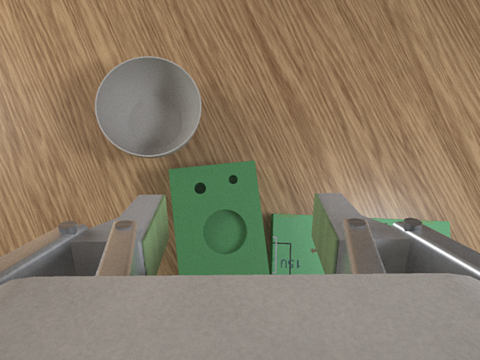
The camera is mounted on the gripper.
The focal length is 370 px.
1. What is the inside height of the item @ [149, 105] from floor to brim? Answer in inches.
2.2 in
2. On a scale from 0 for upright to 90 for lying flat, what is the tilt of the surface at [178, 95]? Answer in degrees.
32°
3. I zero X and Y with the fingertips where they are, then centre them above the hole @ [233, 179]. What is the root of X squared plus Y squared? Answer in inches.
2.1 in
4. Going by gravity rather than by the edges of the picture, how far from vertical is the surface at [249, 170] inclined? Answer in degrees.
90°
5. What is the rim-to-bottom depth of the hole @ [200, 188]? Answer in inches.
0.6 in
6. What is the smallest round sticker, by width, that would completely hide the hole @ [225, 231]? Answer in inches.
1.8 in
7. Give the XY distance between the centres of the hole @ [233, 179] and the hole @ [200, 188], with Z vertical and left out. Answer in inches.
1.4 in
